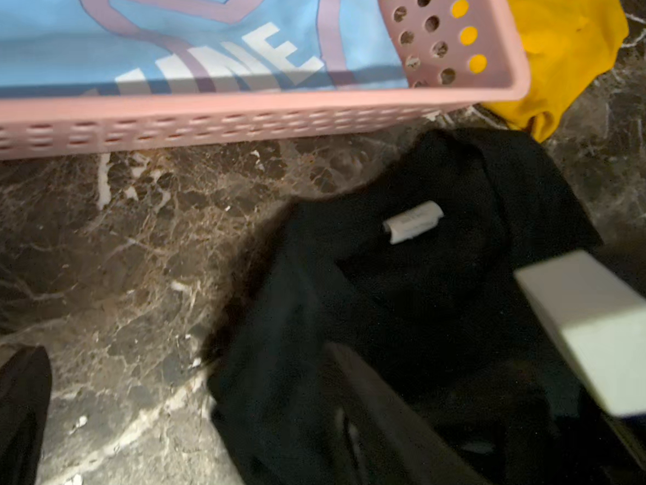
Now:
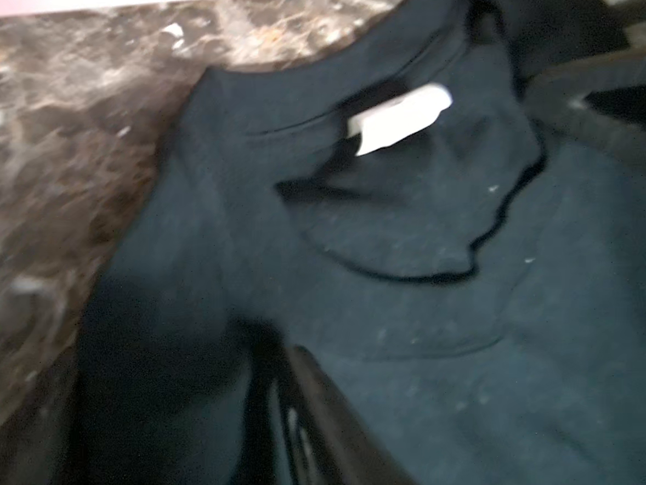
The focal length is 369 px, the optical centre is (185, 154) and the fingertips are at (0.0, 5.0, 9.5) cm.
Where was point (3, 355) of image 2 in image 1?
[164, 323]
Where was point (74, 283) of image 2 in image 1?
[200, 289]
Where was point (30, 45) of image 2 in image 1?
[184, 159]
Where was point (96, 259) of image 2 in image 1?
[210, 277]
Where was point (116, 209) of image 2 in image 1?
[221, 251]
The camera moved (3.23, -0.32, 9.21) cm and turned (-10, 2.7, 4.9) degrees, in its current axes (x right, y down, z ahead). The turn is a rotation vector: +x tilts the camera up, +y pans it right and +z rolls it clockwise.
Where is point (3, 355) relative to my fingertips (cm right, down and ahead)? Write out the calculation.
Same point in image 1: (164, 323)
Lens distortion: small
Corrected for the turn = (164, 323) rotated by (10, -2.7, -4.9) degrees = (159, 252)
Disparity in x = 159 − 3 = 156 px
Pixels from centre = 159 − 185 = -26 px
Depth = (focal length × move right − pixels from centre × move ahead) / disparity = (369 × 3.23 − (-26) × 9.21) / 156 = (1191.87 − (-239.46)) / 156 = 1431.33 / 156 = 9.2 cm
Right of the camera ≈ -4.5 cm
Down from the camera ≈ 4.7 cm
From the fingertips = (right, down, depth) − fingertips = (-4.5, 4.7, 9.2) − (0.0, 5.0, 9.5) = (-4.5, -0.3, -0.3) cm
Would closing now pinch that exact spot? maybe
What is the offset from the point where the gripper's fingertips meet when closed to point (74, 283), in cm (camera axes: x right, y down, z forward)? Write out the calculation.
Same point in image 1: (200, 289)
Lens distortion: small
Corrected for the turn = (200, 289) rotated by (10, -2.7, -4.9) degrees = (191, 219)
Disparity in x = 191 − 74 = 117 px
Pixels from centre = 191 − 185 = 6 px
Depth = (focal length × move right − pixels from centre × move ahead) / disparity = (369 × 3.23 − 6 × 9.21) / 117 = (1191.87 − 55.26) / 117 = 1136.61 / 117 = 9.7 cm
Right of the camera ≈ -2.9 cm
Down from the camera ≈ 3.1 cm
From the fingertips = (right, down, depth) − fingertips = (-2.9, 3.1, 9.7) − (0.0, 5.0, 9.5) = (-2.9, -1.9, 0.2) cm
Would closing now pinch that exact spot? maybe
